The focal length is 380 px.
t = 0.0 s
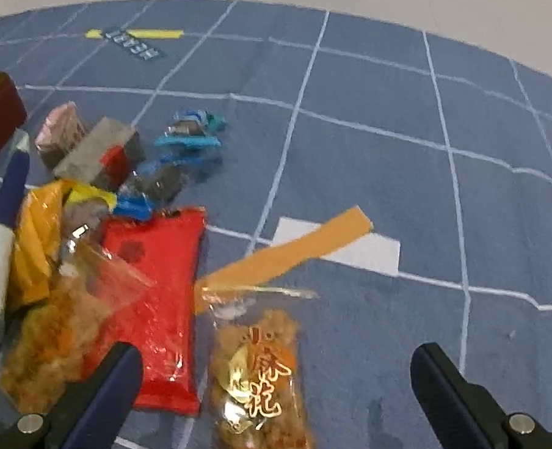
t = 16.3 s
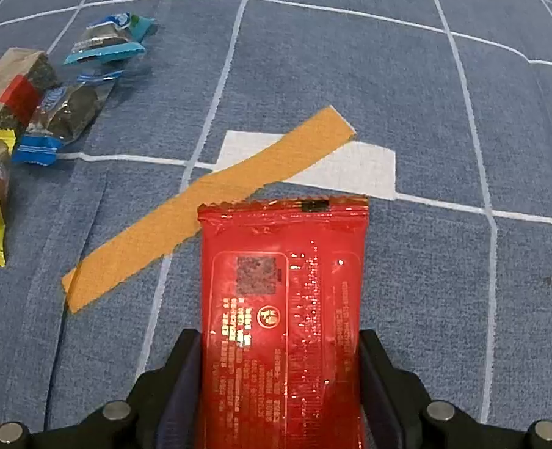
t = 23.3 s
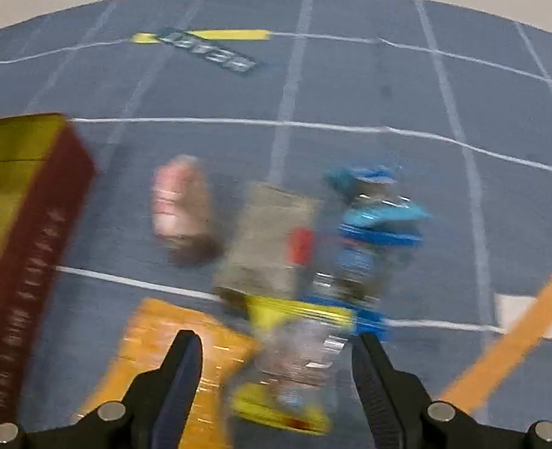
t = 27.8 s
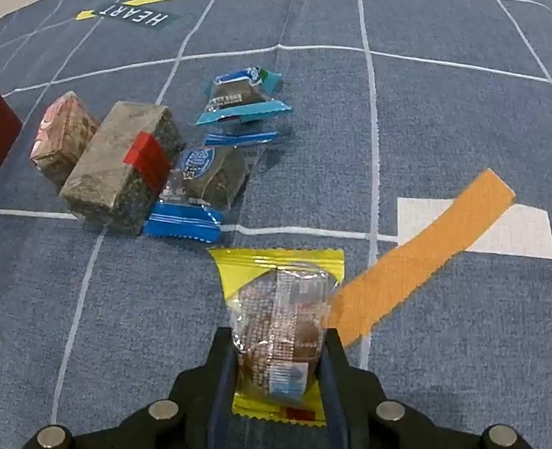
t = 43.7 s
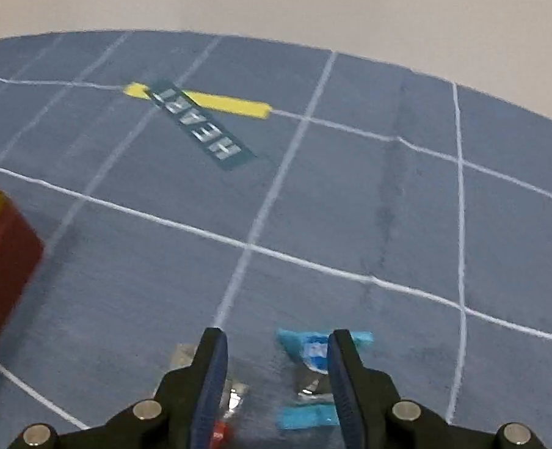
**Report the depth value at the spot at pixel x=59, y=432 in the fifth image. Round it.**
6 inches.

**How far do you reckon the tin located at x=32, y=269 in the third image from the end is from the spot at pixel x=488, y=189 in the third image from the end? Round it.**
11 inches.

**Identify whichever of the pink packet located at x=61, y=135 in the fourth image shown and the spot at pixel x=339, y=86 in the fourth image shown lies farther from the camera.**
The spot at pixel x=339, y=86 in the fourth image shown.

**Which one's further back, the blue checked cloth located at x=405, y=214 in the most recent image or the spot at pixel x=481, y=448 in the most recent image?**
The blue checked cloth located at x=405, y=214 in the most recent image.

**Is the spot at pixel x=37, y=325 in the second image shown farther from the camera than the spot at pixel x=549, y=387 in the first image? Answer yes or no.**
No.

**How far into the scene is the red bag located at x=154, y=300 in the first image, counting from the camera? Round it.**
7 inches.

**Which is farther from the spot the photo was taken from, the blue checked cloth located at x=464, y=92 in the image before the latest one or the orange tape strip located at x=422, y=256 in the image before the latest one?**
The blue checked cloth.

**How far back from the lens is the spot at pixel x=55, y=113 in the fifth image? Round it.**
12 inches.

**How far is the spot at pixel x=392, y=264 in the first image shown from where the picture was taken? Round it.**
8 inches.

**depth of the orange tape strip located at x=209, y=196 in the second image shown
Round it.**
6 inches.

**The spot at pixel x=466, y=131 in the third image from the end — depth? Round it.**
9 inches.

